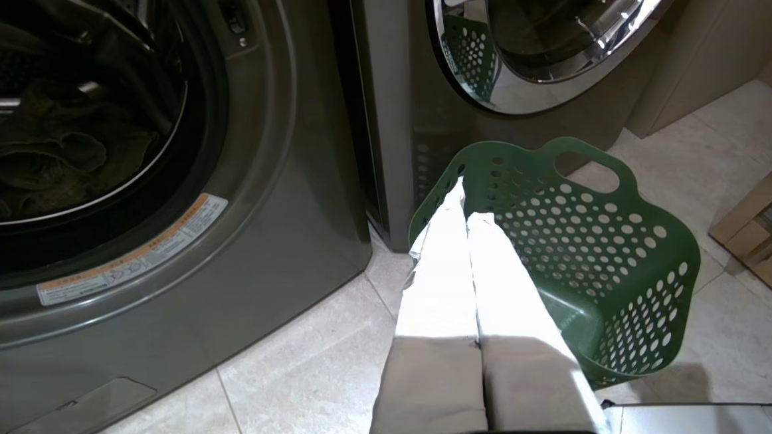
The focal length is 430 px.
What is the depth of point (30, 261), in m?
0.497
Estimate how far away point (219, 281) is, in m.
0.633
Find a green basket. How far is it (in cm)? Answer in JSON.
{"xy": [606, 248], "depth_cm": 73.2}
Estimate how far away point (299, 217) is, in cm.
64.7
